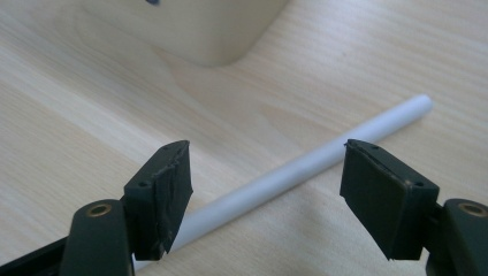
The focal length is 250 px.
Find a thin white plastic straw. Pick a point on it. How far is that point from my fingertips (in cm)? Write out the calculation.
Where the fingertips would meet: at (263, 152), depth: about 11.2 cm
Thin white plastic straw: at (299, 169), depth: about 13.4 cm
Forward = object depth - fingertip depth = 13.4 - 11.2 = 2.2 cm
Right of the fingertips: about 2.1 cm
Down from the fingertips: about 1.1 cm
Distance = sqrt(forward^2 + right^2 + down^2) = sqrt(2.2^2 + 2.1^2 + 1.1^2) = 3.2 cm
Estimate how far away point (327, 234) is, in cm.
12.2
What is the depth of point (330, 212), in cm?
12.7
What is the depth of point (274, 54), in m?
0.168
